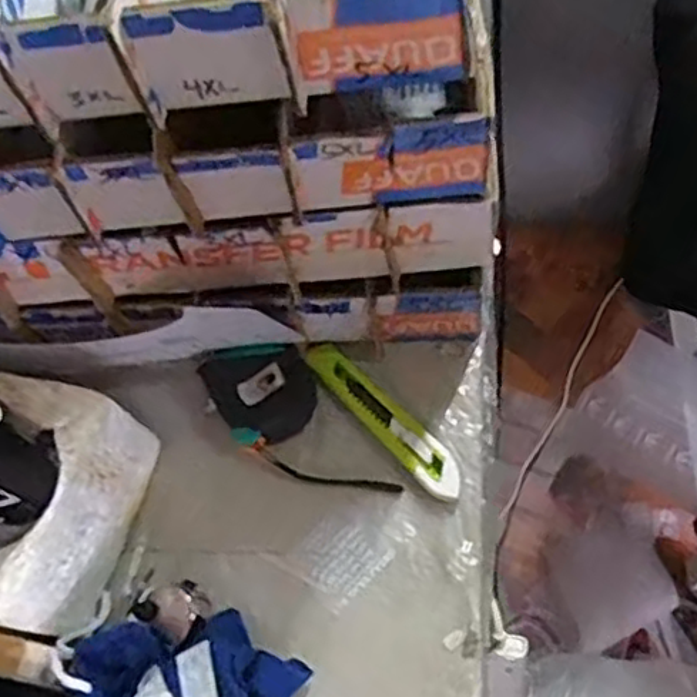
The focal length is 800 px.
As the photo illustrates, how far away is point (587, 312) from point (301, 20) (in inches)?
46.88

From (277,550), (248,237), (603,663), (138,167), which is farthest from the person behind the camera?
(603,663)

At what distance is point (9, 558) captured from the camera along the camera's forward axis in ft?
1.67

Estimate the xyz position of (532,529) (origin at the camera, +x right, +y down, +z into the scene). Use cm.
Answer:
(30.8, 30.0, 134.5)

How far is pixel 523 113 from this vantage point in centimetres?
134.9

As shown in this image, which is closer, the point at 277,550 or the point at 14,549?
the point at 14,549

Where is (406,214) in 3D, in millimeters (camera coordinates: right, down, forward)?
(39, -89, 525)

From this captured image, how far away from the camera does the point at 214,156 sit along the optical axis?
45.9 cm

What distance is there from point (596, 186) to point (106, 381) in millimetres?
1023

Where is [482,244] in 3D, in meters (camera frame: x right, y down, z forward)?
(0.095, -0.074, 0.558)

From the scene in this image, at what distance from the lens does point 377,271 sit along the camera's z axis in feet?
1.88

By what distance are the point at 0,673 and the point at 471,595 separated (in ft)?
0.95

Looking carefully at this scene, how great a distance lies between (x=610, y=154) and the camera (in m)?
1.36

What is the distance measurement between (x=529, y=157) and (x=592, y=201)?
146 mm

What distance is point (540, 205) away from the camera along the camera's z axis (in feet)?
4.71

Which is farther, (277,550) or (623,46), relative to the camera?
(623,46)

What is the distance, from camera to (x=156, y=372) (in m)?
0.68

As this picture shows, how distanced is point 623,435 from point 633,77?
0.59 metres

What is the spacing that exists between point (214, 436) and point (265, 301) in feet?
0.40

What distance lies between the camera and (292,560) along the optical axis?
1.976ft

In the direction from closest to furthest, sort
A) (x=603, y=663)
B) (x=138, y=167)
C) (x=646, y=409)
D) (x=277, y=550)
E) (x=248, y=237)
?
(x=138, y=167), (x=248, y=237), (x=277, y=550), (x=603, y=663), (x=646, y=409)

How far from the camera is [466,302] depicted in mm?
592

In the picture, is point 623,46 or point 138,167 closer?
point 138,167
